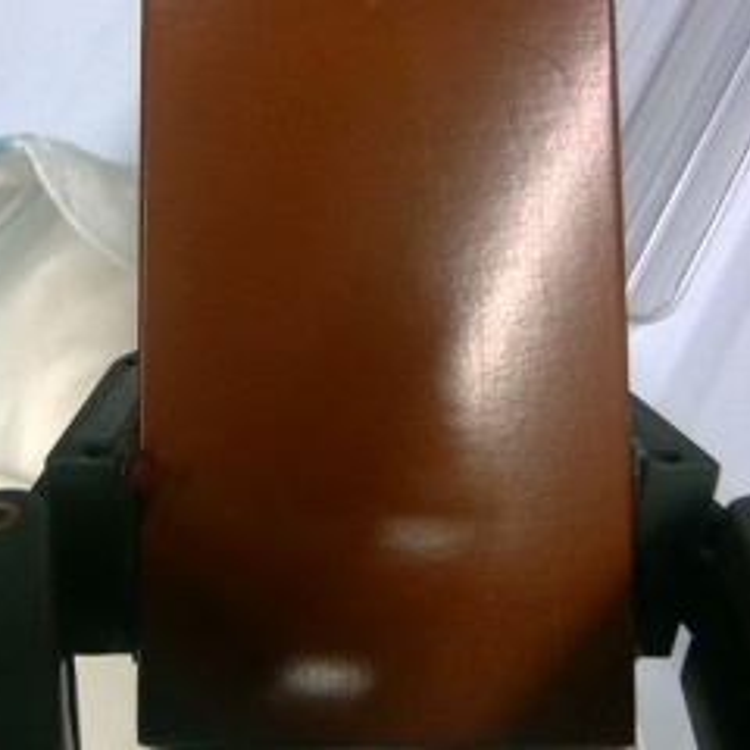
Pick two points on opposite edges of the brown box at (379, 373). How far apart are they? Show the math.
Actual size ≈ 5.5 cm
Edges: (142, 373), (623, 373)
Size in pixels = 623 − 142 = 481 px
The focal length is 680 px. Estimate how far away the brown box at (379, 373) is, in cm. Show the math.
Depth = focal length × actual size ÷ size in pixels = 680 × 5.5 ÷ 481 = 7.8 cm
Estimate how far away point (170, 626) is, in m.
0.079
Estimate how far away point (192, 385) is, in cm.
8.0
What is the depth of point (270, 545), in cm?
7.8
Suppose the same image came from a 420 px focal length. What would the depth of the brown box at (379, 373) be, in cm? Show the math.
Depth = focal length × actual size ÷ size in pixels = 420 × 5.5 ÷ 481 = 4.8 cm
